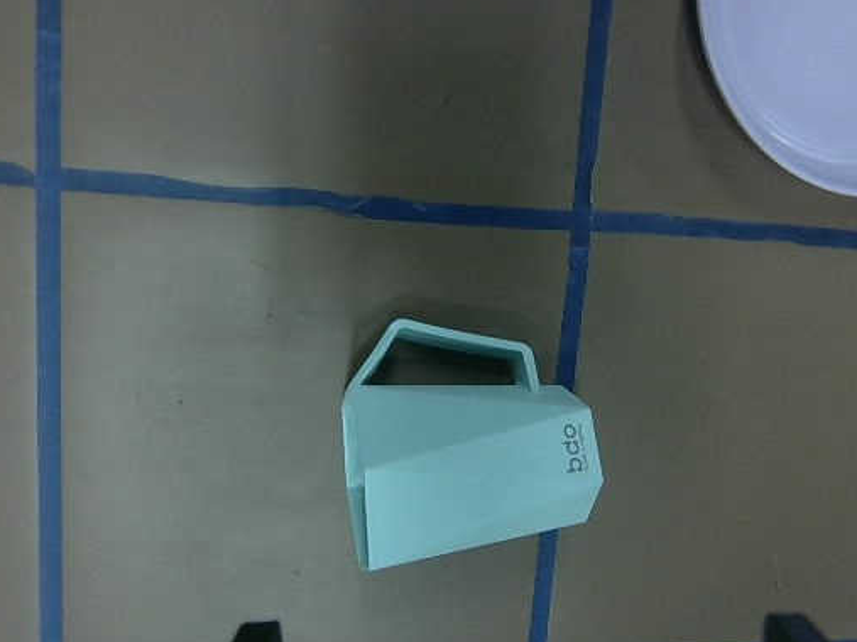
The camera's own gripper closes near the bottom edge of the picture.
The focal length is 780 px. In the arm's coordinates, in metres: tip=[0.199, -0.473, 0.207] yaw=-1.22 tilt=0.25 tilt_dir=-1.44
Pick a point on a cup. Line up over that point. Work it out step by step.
Cup: at (460, 494)
Where the gripper would land: (396, 435)
Error right in the image ≈ 0.024 m
Error up in the image ≈ -0.025 m
Image right, in the arm's axes = (cos(yaw), sin(yaw)) = (cos(-1.22), sin(-1.22)) = (0.344, -0.939)
Image up, in the arm's axes = (-sin(yaw), cos(yaw)) = (0.939, 0.344)
Move = error right * image right + error up * image up = 0.024 * (0.344, -0.939) + (-0.025) * (0.939, 0.344) = (-0.015, -0.031) m
New position = tip + move = (0.199, -0.473) + (-0.015, -0.031) = (0.184, -0.504) m
Length of the move = sqrt((-0.015)^2 + (-0.031)^2) = 0.034 m
Lined up already (within 0.02 m)? 0.034 >= 0.02, so no
